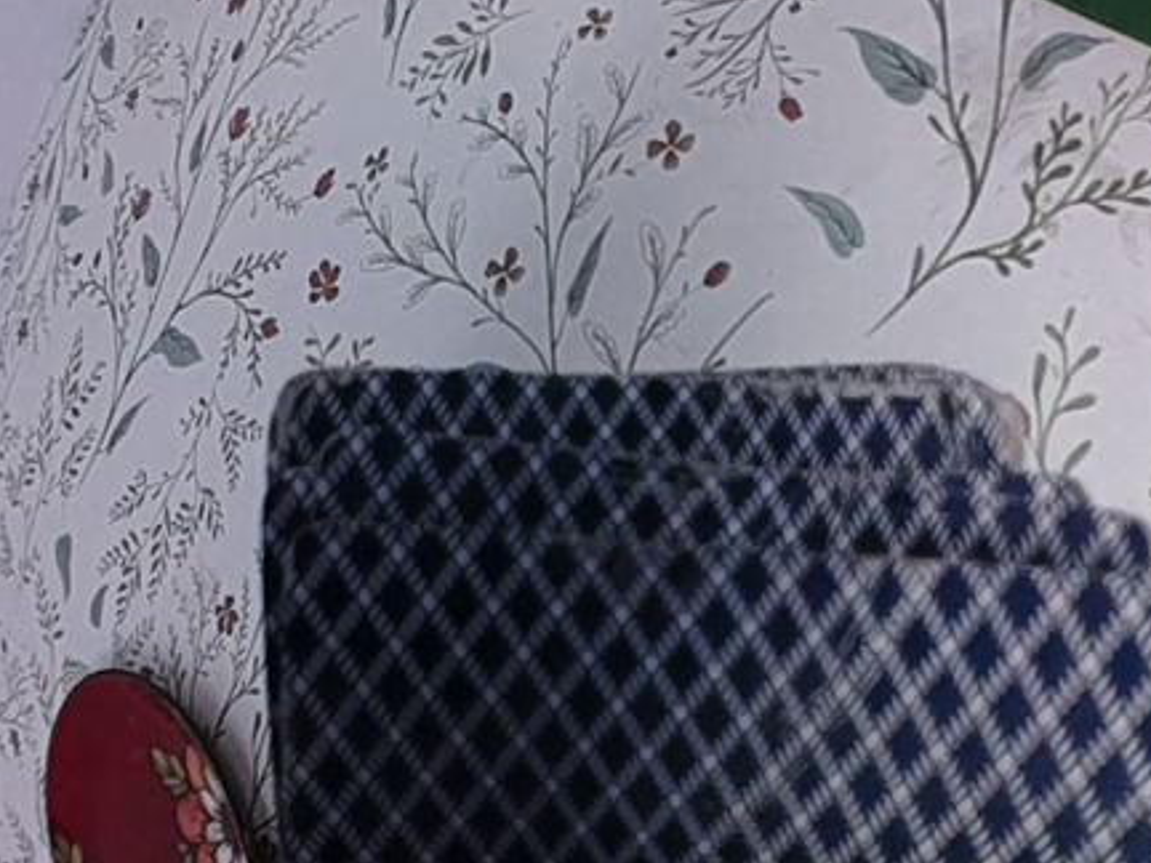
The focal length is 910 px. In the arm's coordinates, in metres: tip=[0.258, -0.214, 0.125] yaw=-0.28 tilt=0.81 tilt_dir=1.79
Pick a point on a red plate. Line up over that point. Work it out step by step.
Red plate: at (147, 845)
Spot straight below the gripper: (865, 674)
Gap right in the image ≈ -0.280 m
Gap up in the image ≈ -0.099 m
Image right, in the arm's axes = (cos(yaw), sin(yaw)) = (cos(-0.28), sin(-0.28)) = (0.961, -0.276)
Image up, in the arm's axes = (-sin(yaw), cos(yaw)) = (0.276, 0.961)
Move = gap right * image right + gap up * image up = -0.280 * (0.961, -0.276) + (-0.099) * (0.276, 0.961) = (-0.296, -0.018) m
New position = tip + move = (0.258, -0.214) + (-0.296, -0.018) = (-0.038, -0.232) m
Distance to move = sqrt((-0.296)^2 + (-0.018)^2) = 0.297 m
Lined up before moving (within 0.02 m)? 0.297 >= 0.02, so no
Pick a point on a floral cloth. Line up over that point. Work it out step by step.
Floral cloth: at (379, 107)
Spot straight below the gripper: (865, 674)
Gap right in the image ≈ -0.163 m
Gap up in the image ≈ 0.185 m
Image right, in the arm's axes = (cos(yaw), sin(yaw)) = (cos(-0.28), sin(-0.28)) = (0.961, -0.276)
Image up, in the arm's axes = (-sin(yaw), cos(yaw)) = (0.276, 0.961)
Move = gap right * image right + gap up * image up = -0.163 * (0.961, -0.276) + 0.185 * (0.276, 0.961) = (-0.106, 0.223) m
New position = tip + move = (0.258, -0.214) + (-0.106, 0.223) = (0.152, 0.009) m
Distance to move = sqrt((-0.106)^2 + 0.223^2) = 0.247 m
Lined up before moving (within 0.02 m)? 0.247 >= 0.02, so no
